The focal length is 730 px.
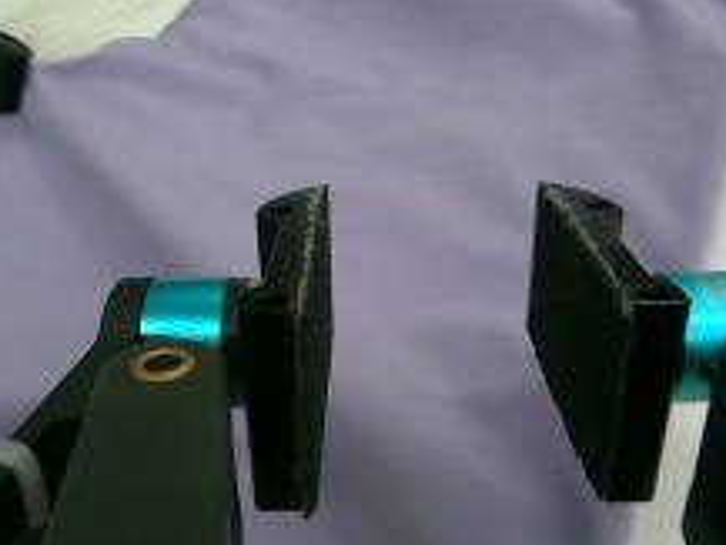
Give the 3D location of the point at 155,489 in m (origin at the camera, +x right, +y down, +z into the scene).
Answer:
(-0.016, 0.017, 0.057)

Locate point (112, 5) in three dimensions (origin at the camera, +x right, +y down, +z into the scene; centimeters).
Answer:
(-11.3, -12.1, 33.2)

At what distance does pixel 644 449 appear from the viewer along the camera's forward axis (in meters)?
0.09

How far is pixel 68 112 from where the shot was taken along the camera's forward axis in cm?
26.4

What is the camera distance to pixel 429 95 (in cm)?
24.2

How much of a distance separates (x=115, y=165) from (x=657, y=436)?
209 mm

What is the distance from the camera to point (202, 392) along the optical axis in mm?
69

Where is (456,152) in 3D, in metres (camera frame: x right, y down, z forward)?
(0.028, -0.036, 0.221)

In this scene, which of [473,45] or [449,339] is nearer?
[449,339]

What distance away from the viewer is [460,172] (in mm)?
215

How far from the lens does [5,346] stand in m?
0.21

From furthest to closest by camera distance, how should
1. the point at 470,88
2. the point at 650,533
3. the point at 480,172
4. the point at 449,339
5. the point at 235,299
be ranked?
the point at 470,88 → the point at 480,172 → the point at 449,339 → the point at 650,533 → the point at 235,299

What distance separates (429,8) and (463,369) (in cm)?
14.0

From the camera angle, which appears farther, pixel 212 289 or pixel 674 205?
pixel 674 205

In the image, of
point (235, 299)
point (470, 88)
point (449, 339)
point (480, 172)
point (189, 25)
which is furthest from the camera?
point (189, 25)

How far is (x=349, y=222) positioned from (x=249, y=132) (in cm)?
6.0

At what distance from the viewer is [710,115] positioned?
21.0 cm

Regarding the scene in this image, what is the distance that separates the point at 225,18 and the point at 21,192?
0.351ft

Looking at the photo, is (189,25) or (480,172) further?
(189,25)

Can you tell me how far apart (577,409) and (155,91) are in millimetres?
221

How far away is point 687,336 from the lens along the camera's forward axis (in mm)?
81

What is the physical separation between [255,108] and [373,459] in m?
0.14

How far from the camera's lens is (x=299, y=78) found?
26.2 centimetres
